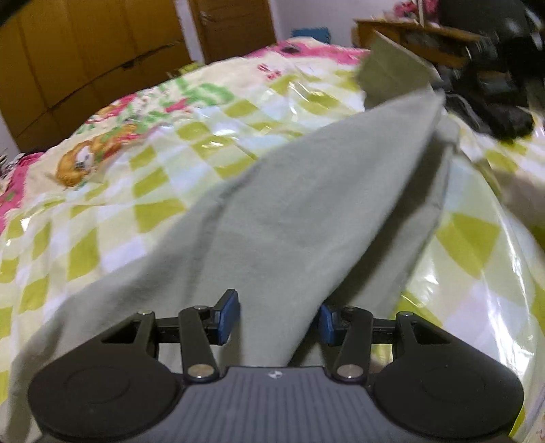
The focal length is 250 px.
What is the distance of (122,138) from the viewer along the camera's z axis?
470mm

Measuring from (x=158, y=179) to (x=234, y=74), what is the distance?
527 millimetres

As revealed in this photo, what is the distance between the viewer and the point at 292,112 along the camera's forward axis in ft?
1.318

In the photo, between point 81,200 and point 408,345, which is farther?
point 81,200

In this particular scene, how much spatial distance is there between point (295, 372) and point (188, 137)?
433 mm

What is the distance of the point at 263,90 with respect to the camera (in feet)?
1.555

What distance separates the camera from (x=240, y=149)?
318 millimetres

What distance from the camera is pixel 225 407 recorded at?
0.046 metres

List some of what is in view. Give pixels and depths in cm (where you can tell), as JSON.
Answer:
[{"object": "wooden table", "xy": [419, 37]}, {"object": "pale grey-green pants", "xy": [307, 204]}, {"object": "checked bedspread", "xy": [136, 191], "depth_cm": 32.3}]

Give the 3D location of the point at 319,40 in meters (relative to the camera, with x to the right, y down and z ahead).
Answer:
(0.413, -1.772, 1.786)

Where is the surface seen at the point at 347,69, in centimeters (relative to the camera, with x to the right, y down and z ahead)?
(19.5, -44.0, 55.3)

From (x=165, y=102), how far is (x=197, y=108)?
0.970 ft

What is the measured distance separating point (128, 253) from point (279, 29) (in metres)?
2.999

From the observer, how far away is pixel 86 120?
1.420 meters

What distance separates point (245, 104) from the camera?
45.7 centimetres

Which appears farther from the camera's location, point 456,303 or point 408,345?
point 456,303

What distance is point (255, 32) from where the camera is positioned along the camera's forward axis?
2039mm

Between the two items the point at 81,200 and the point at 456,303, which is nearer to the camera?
the point at 456,303
